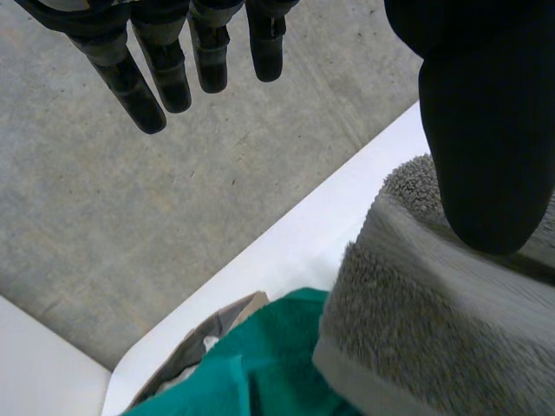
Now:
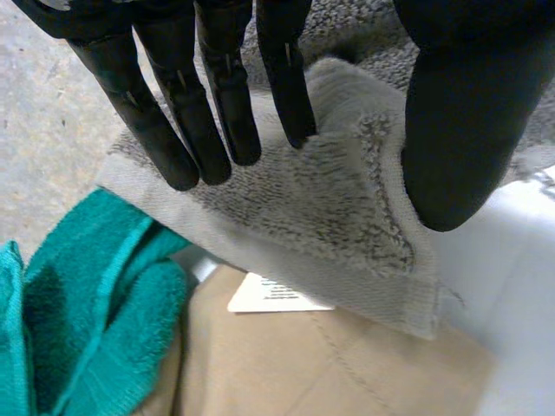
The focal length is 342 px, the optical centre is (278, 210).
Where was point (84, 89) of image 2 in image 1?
[259, 159]
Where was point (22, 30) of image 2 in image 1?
[233, 105]
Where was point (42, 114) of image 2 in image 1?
[221, 172]
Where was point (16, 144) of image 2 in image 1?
[192, 191]
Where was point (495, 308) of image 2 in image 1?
out of view
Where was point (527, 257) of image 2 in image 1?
out of view
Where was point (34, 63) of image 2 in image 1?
[231, 131]
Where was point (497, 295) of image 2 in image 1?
out of view
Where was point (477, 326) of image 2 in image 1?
out of view
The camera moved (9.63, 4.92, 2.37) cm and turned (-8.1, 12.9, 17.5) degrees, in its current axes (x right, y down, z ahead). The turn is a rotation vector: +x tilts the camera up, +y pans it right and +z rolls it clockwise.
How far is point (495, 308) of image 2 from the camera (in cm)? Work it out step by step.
Match in image 1: out of view, so can't triangulate
Depth ≈ 18.3 cm
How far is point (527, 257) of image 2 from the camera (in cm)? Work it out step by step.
Match in image 1: out of view, so can't triangulate
Depth ≈ 18.5 cm
